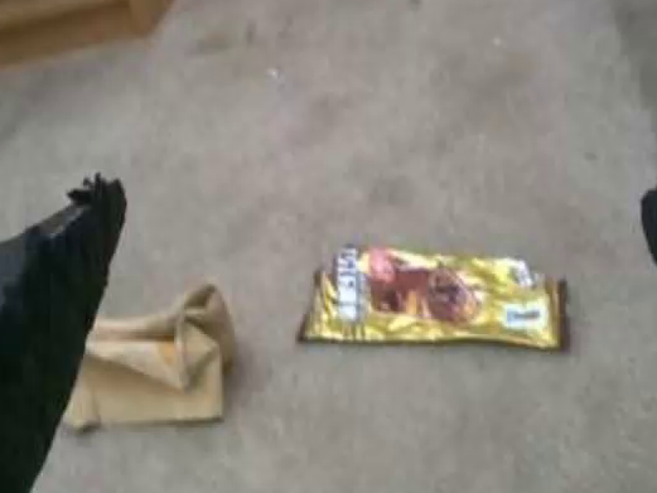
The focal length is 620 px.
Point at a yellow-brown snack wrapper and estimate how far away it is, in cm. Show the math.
Position in the image: (382, 295)
Endpoints: (313, 293), (564, 302)
Apparent span = √((564 − 313)² + (302 − 293)²) = 251 px
True span ≈ 19.9 cm
Depth = focal length × true span ÷ apparent span = 620 × 19.9 ÷ 251 = 49.2 cm
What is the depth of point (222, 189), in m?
0.672
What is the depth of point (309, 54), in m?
0.825
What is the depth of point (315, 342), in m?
0.499
